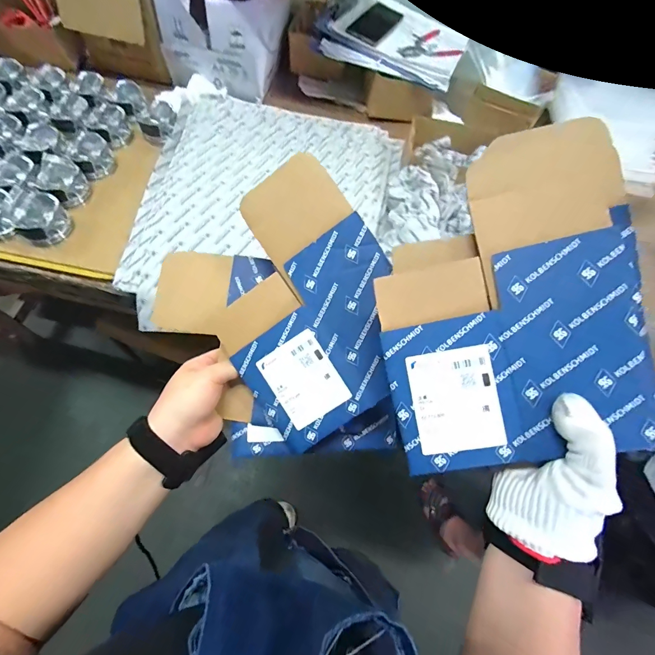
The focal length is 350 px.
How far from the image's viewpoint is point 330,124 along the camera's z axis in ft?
2.77

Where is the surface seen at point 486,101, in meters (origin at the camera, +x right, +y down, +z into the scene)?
(0.362, -0.515, 0.813)

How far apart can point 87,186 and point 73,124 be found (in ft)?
0.55

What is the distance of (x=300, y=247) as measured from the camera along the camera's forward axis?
1.063 ft

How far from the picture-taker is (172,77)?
0.86 meters

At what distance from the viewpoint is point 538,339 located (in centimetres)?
25.6

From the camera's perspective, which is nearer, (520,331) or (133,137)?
(520,331)

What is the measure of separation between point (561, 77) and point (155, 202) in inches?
40.59

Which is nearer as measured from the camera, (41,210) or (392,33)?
(41,210)

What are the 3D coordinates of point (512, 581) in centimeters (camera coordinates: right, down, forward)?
(13.5, 18.6, 25.6)

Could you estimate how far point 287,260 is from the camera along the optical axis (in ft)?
1.07

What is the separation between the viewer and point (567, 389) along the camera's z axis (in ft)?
0.82

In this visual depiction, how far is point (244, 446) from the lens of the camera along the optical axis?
0.34 m

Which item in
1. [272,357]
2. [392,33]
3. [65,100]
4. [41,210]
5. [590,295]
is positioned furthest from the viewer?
[392,33]

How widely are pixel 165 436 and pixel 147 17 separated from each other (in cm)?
93.9

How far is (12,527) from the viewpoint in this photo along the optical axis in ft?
0.92

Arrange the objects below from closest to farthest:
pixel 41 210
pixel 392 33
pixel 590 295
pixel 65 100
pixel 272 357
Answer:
pixel 590 295
pixel 272 357
pixel 41 210
pixel 65 100
pixel 392 33

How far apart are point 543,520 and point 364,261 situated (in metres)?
0.23

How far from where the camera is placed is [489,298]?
268mm

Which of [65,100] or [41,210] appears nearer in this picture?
[41,210]

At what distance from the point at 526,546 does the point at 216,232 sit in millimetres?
635

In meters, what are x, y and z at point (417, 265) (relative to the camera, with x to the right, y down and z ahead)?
(0.069, -0.048, 0.271)

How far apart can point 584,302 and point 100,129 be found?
879mm
